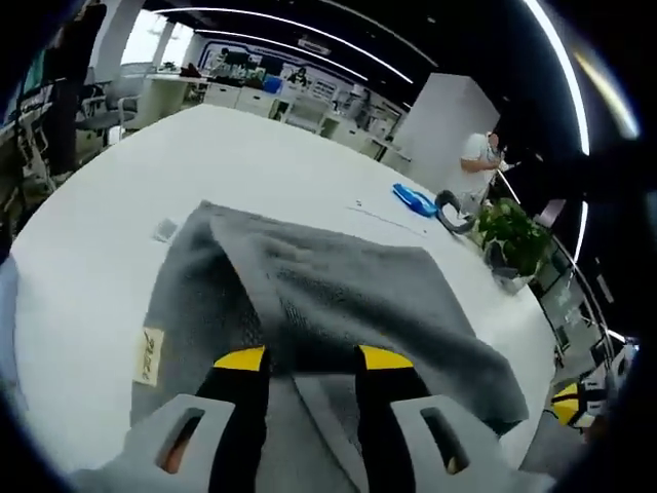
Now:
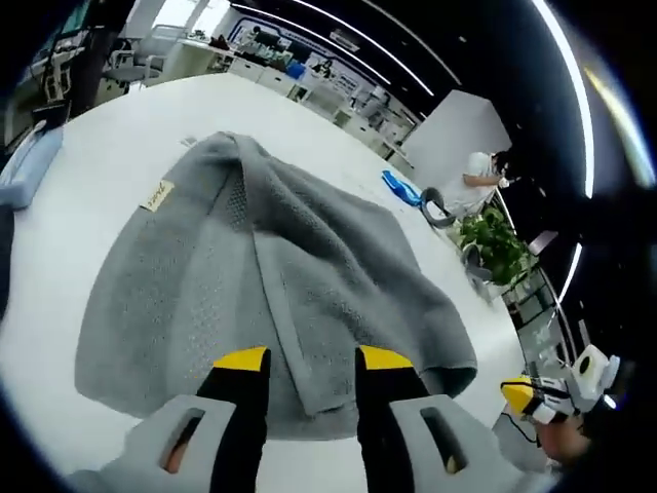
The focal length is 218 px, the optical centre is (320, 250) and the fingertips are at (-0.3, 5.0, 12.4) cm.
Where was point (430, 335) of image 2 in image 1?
[483, 396]
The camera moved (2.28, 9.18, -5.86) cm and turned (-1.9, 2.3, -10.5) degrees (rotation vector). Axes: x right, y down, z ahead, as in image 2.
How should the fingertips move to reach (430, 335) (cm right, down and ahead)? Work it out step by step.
Match in image 1: (483, 396)
Lens distortion: too large to triangulate
Depth ≈ 21.6 cm
Right of the camera ≈ 12.9 cm
Down from the camera ≈ 9.9 cm
Offset = (right, down, depth) - fingertips = (12.9, 9.9, 21.6) - (-0.3, 5.0, 12.4) = (13.2, 4.9, 9.2) cm
If I closed now, would that point be between the fingertips? no
